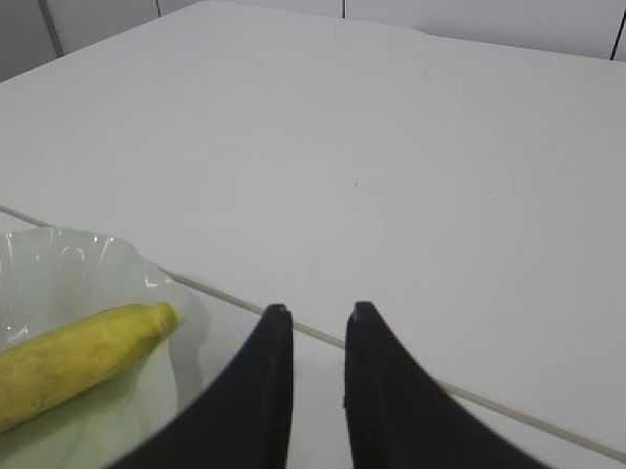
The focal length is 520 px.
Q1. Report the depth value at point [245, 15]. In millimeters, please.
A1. 882 mm

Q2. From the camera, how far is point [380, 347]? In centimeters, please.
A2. 9.5 cm

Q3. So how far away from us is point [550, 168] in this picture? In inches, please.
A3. 18.7 in

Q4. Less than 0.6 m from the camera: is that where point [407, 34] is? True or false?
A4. False

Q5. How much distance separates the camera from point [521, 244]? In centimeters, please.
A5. 39.6 cm

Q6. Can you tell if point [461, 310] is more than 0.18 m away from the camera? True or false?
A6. True

